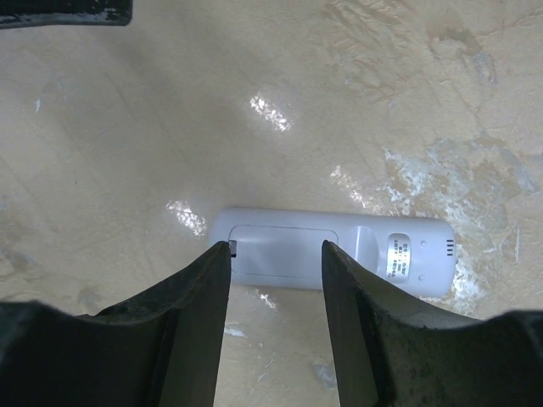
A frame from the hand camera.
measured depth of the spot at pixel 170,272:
8.4 inches
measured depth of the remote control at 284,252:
7.4 inches
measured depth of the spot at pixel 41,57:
8.6 inches
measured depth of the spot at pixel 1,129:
8.7 inches
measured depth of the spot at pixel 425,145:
7.9 inches
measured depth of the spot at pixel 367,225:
7.3 inches
